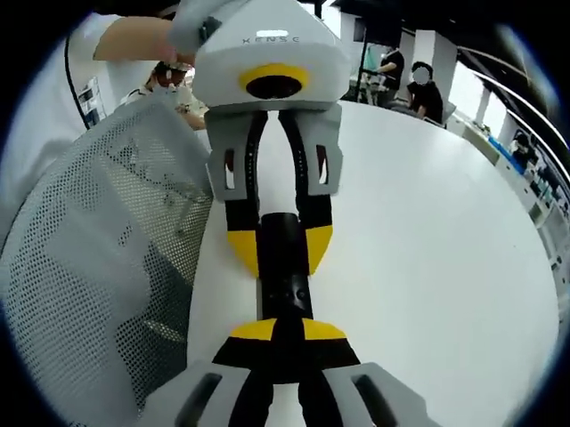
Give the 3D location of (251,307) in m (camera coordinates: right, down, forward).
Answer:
(-0.028, 0.065, 0.140)

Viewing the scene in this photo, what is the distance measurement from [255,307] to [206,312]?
0.139 ft

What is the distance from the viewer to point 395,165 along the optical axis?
28.1 cm

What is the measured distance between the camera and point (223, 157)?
0.111 meters

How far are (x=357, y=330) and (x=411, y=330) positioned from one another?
0.055 m

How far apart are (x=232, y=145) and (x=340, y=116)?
0.073 metres

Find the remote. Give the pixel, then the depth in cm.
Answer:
[283, 267], 14.7 cm

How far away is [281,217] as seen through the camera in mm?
177

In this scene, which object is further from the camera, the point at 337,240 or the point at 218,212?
the point at 218,212

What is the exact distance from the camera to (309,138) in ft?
0.364

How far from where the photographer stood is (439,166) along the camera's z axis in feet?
0.995

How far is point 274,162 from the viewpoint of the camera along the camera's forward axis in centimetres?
26.7

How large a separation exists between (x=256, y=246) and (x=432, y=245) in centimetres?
20.4

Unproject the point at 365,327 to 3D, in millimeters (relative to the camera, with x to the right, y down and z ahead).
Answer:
(65, 83, 128)

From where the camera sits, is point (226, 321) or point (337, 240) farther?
point (337, 240)

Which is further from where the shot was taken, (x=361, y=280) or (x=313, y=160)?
(x=361, y=280)

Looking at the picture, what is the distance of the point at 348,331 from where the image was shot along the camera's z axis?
128 mm

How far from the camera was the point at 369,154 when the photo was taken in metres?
0.297
